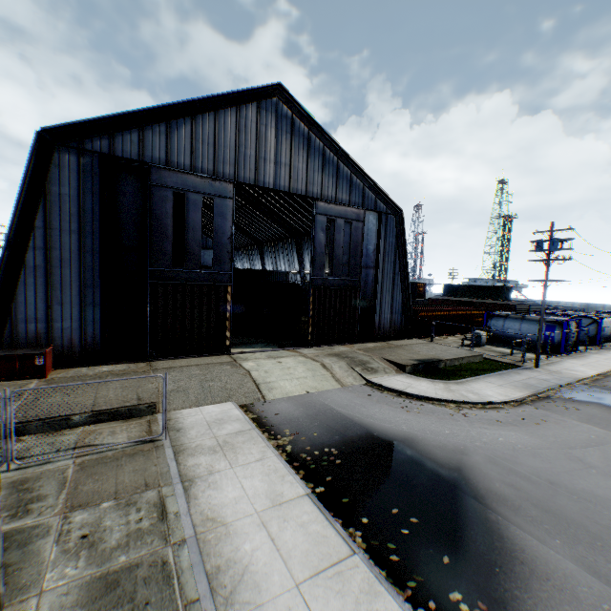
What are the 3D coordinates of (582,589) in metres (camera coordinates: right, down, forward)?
(5.16, 5.29, 5.69)

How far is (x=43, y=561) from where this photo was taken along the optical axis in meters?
5.54

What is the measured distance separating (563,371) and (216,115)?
89.8 ft

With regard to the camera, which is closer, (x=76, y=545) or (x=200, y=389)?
(x=76, y=545)

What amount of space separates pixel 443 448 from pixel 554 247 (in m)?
17.0

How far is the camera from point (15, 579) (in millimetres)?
5215

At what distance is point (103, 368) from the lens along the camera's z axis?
15.1 meters

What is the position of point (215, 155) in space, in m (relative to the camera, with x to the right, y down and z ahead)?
(-5.25, -8.74, 17.77)

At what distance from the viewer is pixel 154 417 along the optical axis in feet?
37.1

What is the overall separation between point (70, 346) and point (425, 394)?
17684 mm

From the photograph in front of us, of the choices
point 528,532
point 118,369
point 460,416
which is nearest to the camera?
point 528,532

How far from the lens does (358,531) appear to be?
6.78 meters

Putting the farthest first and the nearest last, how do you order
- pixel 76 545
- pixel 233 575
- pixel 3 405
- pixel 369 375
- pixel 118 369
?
1. pixel 369 375
2. pixel 118 369
3. pixel 3 405
4. pixel 76 545
5. pixel 233 575

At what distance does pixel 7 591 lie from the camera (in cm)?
501

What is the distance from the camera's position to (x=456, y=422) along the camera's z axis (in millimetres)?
12500

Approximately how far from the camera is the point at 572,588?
18.7ft

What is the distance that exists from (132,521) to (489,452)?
34.7ft

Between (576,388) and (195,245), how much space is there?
77.2 feet

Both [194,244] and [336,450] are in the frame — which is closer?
[336,450]

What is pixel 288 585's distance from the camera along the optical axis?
17.4ft

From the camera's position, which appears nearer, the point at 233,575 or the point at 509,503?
the point at 233,575

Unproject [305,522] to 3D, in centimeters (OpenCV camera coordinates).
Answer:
(-1, 477, 671)

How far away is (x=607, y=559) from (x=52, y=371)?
19.9 meters
